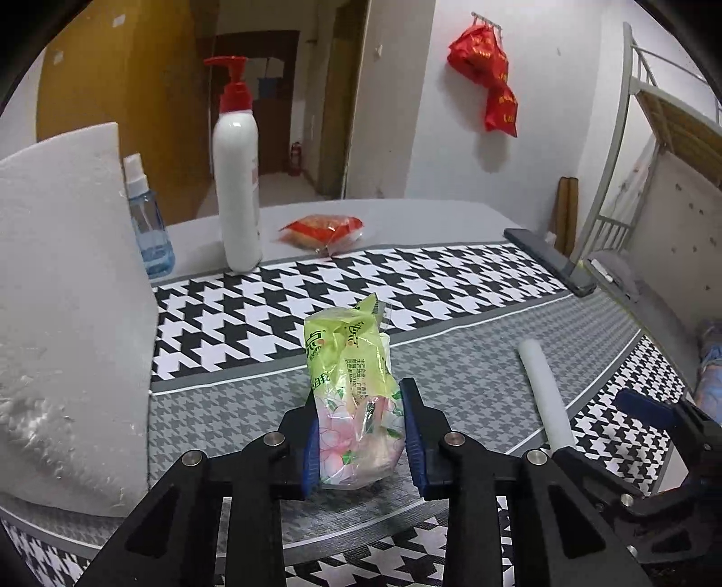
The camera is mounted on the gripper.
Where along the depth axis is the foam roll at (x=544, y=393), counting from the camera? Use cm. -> 16 cm.
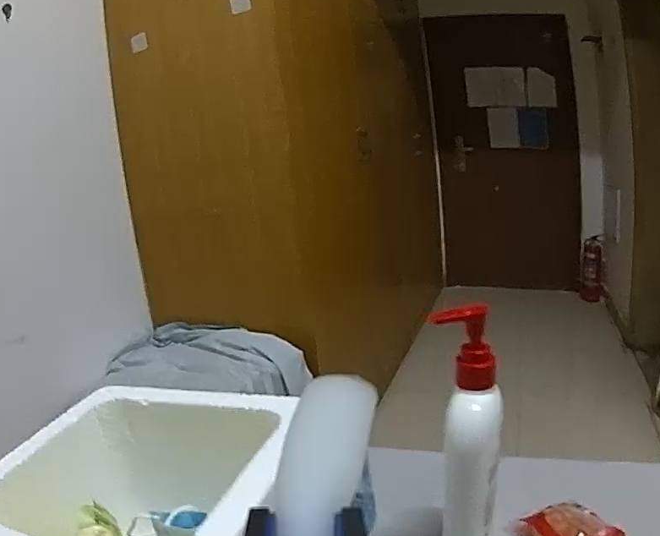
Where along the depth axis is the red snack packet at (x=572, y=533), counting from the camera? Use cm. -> 33 cm.
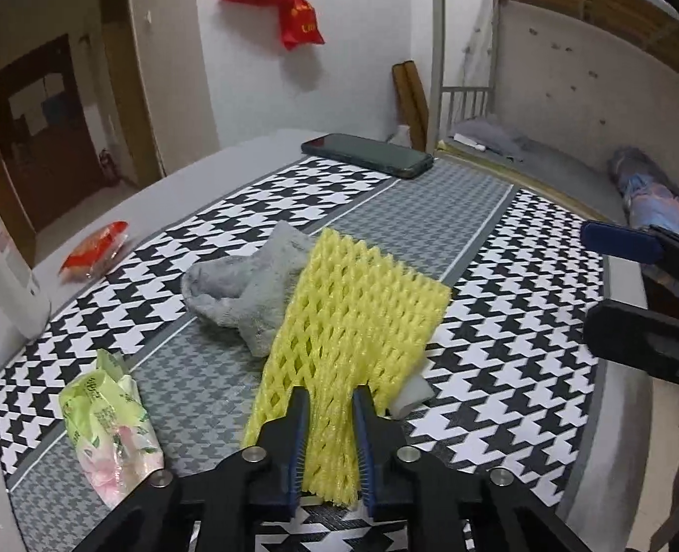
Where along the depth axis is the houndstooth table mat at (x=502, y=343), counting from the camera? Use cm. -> 16 cm.
